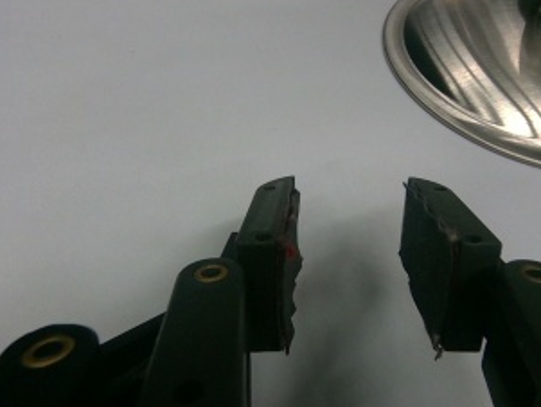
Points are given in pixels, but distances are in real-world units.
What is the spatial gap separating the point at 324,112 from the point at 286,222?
90 millimetres

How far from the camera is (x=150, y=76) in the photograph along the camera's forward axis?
172 mm

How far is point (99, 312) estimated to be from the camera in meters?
0.115

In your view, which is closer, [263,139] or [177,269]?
[177,269]

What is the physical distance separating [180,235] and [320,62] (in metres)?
0.101

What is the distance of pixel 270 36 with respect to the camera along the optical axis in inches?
7.32

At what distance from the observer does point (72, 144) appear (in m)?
0.151

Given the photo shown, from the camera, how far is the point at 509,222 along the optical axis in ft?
0.402

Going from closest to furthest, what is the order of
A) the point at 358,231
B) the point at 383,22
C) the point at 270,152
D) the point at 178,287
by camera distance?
the point at 178,287
the point at 358,231
the point at 270,152
the point at 383,22

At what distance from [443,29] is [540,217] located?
104 millimetres

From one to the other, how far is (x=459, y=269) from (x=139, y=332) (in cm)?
5.5

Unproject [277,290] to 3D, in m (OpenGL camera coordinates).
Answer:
(0.001, -0.015, -0.069)

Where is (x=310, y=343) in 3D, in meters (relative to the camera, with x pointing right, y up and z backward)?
(0.011, -0.038, -0.106)

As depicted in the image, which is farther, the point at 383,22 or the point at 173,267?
the point at 383,22

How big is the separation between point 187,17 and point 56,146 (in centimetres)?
9.3

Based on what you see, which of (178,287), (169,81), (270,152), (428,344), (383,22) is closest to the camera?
(178,287)

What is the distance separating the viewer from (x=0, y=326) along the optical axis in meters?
0.114

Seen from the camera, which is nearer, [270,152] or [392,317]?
[392,317]

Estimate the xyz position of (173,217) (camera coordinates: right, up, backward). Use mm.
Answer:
(-31, -4, -131)

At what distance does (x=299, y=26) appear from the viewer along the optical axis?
0.190 meters

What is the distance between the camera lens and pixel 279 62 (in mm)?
175

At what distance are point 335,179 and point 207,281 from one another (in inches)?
3.21

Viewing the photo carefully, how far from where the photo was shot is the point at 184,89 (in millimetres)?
167
